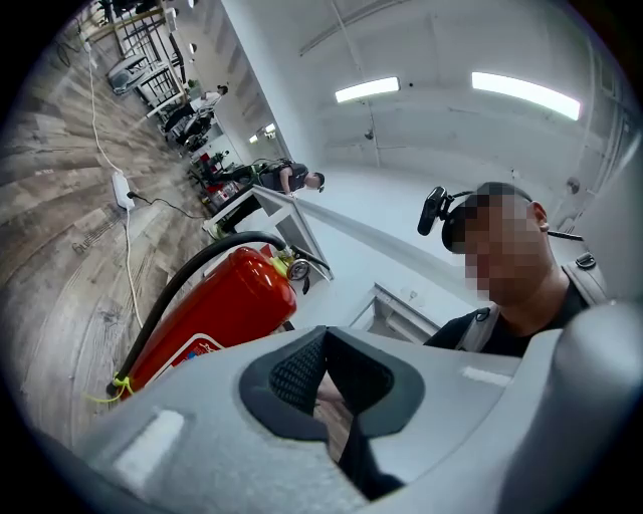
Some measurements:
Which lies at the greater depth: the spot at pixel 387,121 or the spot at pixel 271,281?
the spot at pixel 387,121
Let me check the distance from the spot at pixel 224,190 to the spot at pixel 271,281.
10.3 ft
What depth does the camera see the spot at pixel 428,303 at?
3.7 ft
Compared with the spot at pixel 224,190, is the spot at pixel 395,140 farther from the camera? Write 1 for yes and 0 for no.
0
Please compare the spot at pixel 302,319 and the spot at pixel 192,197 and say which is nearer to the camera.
the spot at pixel 302,319
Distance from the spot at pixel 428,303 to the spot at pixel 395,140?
8.5 ft
